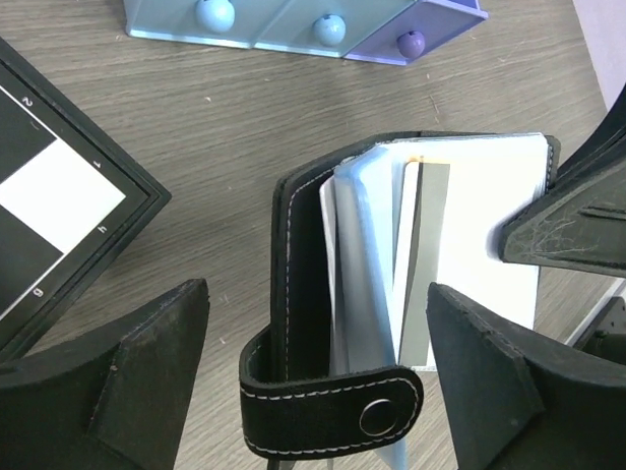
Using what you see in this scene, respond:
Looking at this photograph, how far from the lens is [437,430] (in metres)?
0.319

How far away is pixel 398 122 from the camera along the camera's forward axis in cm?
34.6

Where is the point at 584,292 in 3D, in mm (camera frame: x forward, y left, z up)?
(481, -305, -64)

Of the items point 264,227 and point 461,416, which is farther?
point 264,227

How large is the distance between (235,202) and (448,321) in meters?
0.162

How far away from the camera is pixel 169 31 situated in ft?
0.785

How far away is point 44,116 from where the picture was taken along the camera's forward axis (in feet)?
0.614

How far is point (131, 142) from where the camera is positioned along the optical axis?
0.226 meters

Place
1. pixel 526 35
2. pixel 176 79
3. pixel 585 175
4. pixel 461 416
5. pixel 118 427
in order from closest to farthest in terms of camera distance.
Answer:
pixel 118 427, pixel 461 416, pixel 585 175, pixel 176 79, pixel 526 35

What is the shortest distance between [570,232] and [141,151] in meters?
0.204

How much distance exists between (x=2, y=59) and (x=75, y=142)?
0.041 m

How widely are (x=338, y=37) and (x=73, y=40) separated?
0.470ft

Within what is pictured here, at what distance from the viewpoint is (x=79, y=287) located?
0.185 metres

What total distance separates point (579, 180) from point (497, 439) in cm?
12.3

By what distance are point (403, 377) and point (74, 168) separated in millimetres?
167

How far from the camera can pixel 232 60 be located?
0.267 meters

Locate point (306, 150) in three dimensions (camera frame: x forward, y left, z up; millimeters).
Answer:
(289, 4, 56)

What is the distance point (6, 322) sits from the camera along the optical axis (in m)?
0.169

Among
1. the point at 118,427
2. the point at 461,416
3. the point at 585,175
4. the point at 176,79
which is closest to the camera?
the point at 118,427

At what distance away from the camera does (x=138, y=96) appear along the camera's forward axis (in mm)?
232

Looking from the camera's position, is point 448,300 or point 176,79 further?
point 176,79

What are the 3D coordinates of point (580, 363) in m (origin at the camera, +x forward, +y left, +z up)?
(0.076, -0.048, -0.023)

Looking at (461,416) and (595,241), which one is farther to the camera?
(595,241)
